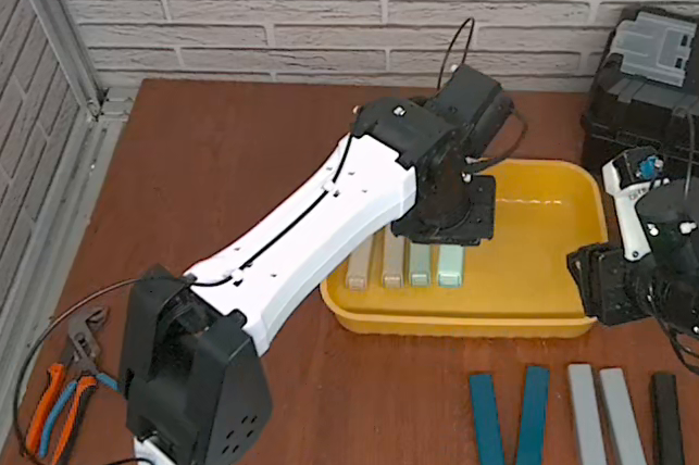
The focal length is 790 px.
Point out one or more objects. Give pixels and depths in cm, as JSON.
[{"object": "black folding pruner", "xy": [665, 388], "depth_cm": 90.1}]
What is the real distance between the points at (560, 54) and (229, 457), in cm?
85.1
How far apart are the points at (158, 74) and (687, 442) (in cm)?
92.6
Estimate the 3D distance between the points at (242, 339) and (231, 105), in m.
0.801
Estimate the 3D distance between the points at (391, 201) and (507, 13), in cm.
63.2
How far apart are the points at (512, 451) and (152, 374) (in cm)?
46.7
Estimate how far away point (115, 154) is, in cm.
118.3
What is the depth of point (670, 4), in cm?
114.4
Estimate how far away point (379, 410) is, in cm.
91.5
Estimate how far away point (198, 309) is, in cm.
52.6
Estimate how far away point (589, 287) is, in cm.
68.9
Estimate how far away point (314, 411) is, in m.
0.914
